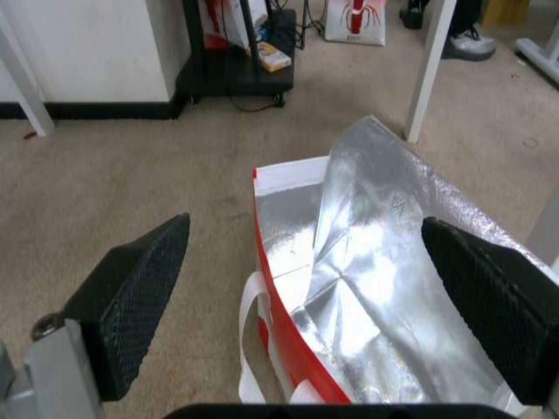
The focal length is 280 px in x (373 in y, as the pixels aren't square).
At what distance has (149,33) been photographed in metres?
0.828

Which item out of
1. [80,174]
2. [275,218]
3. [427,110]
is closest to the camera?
[275,218]

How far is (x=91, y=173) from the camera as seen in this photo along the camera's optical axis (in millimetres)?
807

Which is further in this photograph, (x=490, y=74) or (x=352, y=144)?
(x=490, y=74)

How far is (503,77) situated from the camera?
44.53 inches

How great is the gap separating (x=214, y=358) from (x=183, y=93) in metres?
0.748

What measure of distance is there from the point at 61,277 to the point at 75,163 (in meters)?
0.346

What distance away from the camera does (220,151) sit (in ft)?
2.818

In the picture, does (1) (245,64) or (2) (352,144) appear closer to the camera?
(2) (352,144)

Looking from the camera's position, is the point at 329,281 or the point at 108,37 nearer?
the point at 329,281

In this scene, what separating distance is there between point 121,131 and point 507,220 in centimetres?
112.1

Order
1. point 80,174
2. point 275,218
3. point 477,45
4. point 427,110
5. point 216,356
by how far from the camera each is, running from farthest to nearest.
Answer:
1. point 477,45
2. point 427,110
3. point 80,174
4. point 216,356
5. point 275,218

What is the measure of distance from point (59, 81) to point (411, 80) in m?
1.274

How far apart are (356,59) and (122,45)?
0.918m

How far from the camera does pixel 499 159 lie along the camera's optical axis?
2.682 ft

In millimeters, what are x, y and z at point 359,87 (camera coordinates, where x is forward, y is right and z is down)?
(1096, 305, -363)

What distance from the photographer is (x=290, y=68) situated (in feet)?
3.290

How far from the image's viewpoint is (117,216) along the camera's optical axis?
0.703 m

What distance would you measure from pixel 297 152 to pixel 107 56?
0.632 m

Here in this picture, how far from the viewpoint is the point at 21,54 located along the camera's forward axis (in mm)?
862

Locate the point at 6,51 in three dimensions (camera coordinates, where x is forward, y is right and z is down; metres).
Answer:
(0.803, -0.791, -0.345)

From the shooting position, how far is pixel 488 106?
999 millimetres

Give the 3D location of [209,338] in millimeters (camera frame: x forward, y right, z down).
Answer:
(509, -129, 174)
